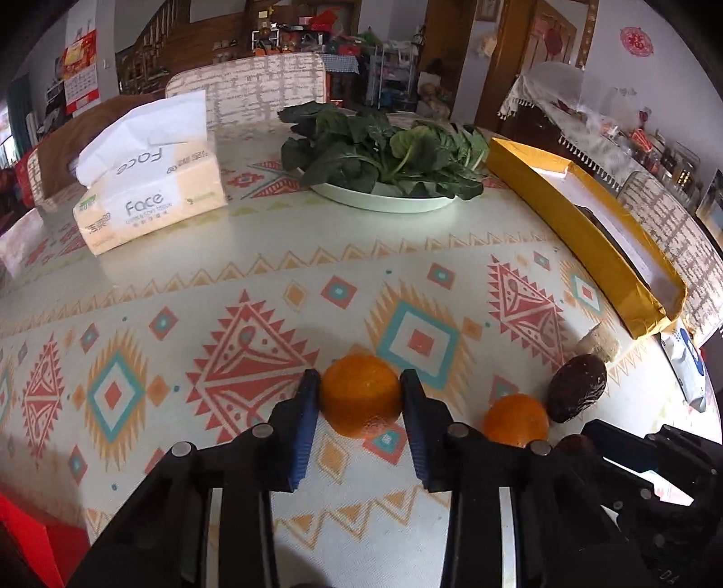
Q1. Pick the nearer of pixel (402, 294) and pixel (422, 97). Reply in plain English.
A1. Between pixel (402, 294) and pixel (422, 97), the one that comes first in depth is pixel (402, 294).

Q2. Find the depth of pixel (308, 77). (in millimetres) Reply in plain English.
A2. Pixel (308, 77) appears at a camera distance of 518 mm.

Q3. Could you estimate how far pixel (253, 443) is from the camera (millimetres)? Reply in plain English.
A3. Judging by eye, pixel (253, 443) is 70 mm from the camera.

Q4. Find the depth of pixel (213, 421). (in millimetres) Reply in plain English.
A4. From where the picture was taken, pixel (213, 421) is about 112 mm away.

Q5. What is the depth value of pixel (198, 211) (millimetres)? Reply in plain English.
A5. From the viewpoint of this photo, pixel (198, 211) is 194 mm away.

Q6. Quick sanity check: pixel (387, 268) more than 100 mm out from the camera? (yes/no)
A6. Yes

